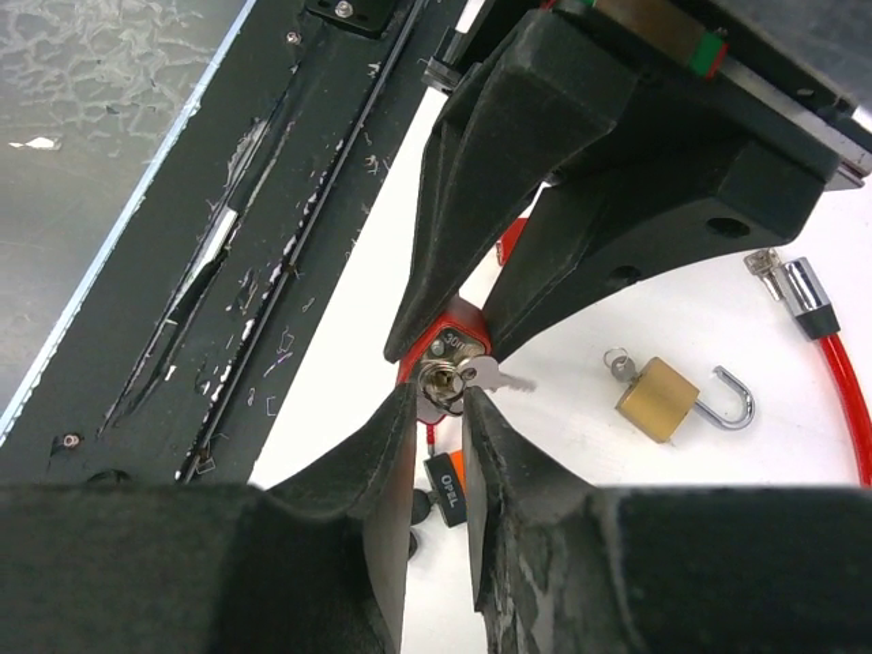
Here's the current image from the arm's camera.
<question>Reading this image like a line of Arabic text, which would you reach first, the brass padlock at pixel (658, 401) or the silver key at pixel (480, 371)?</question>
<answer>the brass padlock</answer>
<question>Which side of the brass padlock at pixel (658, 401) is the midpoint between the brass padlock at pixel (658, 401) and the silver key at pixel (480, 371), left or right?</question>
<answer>left</answer>
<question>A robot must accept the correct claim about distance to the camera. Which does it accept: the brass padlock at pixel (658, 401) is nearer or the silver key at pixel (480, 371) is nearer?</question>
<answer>the silver key is nearer</answer>
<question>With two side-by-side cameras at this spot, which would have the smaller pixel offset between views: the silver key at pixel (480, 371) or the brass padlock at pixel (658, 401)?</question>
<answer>the brass padlock</answer>
